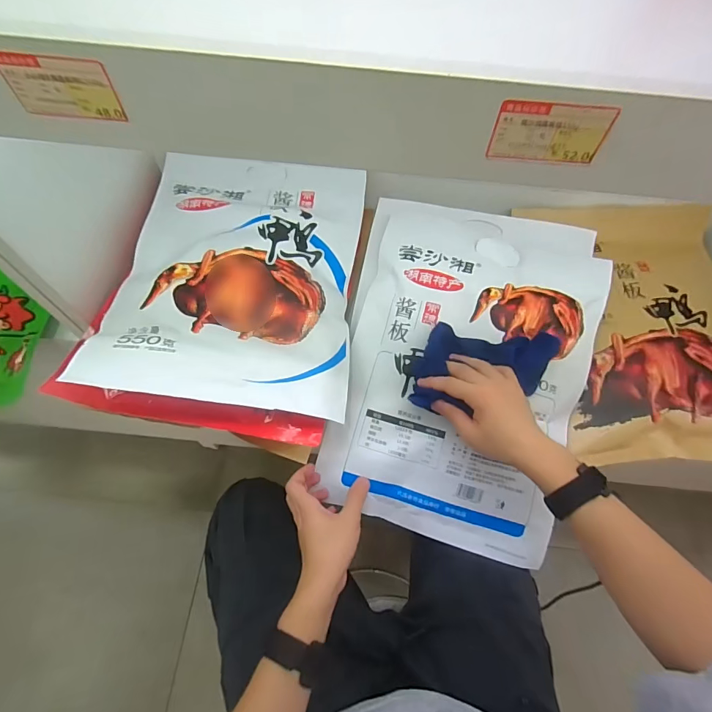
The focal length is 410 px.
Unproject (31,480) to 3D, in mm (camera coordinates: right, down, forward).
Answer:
(-931, 356, 1179)

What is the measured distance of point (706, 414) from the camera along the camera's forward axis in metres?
0.53

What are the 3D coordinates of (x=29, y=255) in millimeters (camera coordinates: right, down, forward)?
(-389, -120, 490)

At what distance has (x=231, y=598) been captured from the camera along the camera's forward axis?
551mm

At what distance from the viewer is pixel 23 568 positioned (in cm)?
116.8

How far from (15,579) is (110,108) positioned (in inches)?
56.16

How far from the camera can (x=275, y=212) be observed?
1.954 ft

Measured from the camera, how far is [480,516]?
531mm

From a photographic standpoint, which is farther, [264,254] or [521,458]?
[264,254]

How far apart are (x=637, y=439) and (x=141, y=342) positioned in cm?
63.8

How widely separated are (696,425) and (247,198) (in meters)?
0.70

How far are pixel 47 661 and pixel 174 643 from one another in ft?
1.26

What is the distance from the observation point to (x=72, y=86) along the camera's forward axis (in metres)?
0.27

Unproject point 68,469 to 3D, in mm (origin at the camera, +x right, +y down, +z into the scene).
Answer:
(-827, 328, 1183)

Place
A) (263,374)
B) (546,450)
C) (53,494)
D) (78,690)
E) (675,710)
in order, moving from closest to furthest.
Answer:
(675,710) < (546,450) < (263,374) < (78,690) < (53,494)

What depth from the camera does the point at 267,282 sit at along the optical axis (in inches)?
21.30

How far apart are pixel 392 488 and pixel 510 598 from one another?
7.27 inches

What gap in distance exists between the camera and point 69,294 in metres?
0.57

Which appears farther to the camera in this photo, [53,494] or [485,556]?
[53,494]

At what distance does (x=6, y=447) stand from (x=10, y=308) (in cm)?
82.1

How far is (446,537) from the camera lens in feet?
1.75

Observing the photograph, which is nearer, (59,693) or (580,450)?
(580,450)

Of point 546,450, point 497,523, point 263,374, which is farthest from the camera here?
point 497,523
